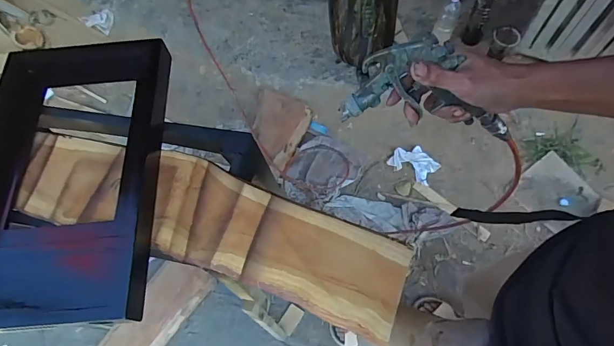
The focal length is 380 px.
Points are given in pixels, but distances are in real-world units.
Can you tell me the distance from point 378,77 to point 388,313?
339mm

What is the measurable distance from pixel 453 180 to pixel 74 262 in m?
1.261

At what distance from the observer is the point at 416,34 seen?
1.620 metres

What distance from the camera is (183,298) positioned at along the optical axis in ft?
4.220

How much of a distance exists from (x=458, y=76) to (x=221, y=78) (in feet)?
4.703

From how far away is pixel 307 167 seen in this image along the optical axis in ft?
4.958

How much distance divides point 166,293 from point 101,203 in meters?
0.732

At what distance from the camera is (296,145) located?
5.024 ft

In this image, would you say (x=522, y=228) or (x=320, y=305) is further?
(x=522, y=228)

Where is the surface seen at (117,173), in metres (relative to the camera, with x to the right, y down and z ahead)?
(-0.336, 0.001, 0.677)

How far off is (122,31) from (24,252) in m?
1.480

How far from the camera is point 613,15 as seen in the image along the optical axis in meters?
1.196

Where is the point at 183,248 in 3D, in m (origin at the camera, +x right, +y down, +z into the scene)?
(-0.200, 0.122, 0.615)

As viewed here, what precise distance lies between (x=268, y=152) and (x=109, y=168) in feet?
2.743

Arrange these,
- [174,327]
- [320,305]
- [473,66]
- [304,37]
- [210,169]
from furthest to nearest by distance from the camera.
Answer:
[304,37] → [174,327] → [210,169] → [320,305] → [473,66]

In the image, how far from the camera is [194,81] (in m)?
1.706

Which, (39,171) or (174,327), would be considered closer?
(39,171)

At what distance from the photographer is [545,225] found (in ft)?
4.417

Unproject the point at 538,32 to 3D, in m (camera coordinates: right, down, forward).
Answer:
(0.800, -0.484, 1.313)

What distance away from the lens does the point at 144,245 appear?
60.7 centimetres

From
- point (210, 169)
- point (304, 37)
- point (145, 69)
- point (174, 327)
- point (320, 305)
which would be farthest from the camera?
point (304, 37)

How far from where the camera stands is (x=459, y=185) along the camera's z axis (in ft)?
4.731

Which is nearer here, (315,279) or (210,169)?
(315,279)
